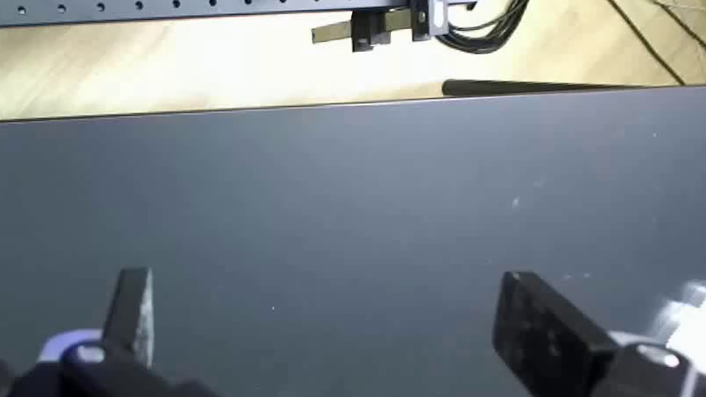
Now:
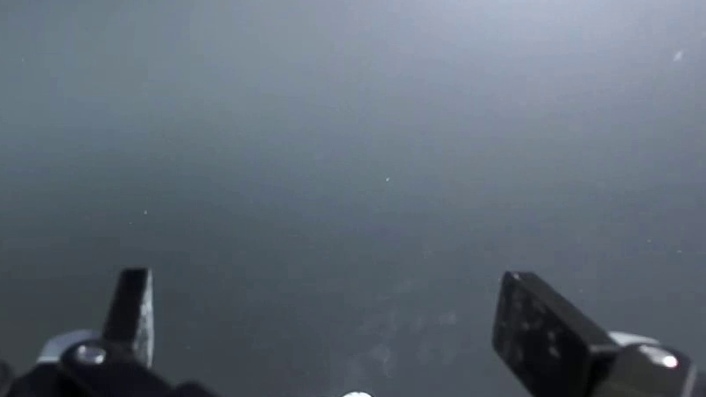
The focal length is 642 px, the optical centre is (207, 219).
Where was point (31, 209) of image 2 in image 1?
out of view
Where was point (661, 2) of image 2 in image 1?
[509, 157]
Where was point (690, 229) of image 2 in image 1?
hidden
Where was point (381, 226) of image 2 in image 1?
[277, 343]
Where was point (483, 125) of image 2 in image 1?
[363, 259]
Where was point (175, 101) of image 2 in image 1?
[100, 246]
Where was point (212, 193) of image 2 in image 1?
hidden
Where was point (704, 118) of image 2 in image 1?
[545, 248]
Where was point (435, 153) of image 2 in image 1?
[323, 283]
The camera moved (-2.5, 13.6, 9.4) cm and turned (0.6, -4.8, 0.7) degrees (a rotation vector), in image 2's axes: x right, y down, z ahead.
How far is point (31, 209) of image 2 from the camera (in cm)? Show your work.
In image 1: out of view, so can't triangulate
Estimated depth ~ 55.1 cm
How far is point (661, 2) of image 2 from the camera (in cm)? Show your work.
In image 1: (509, 157)
Lens distortion: small
Without the rotation = (509, 157) rotated by (-0.6, 4.8, -0.7) degrees = (576, 157)
Parallax in y = 157 - 2 = 155 px
Pixels from centre = 157 - 219 = -62 px
Depth = (focal length * move down - pixels from centre * move ahead) / parallax = (642 * 13.6 - (-62) * 9.4) / 155 = (8731.2 - (-582.8)) / 155 = 9314 / 155 = 60.1 cm
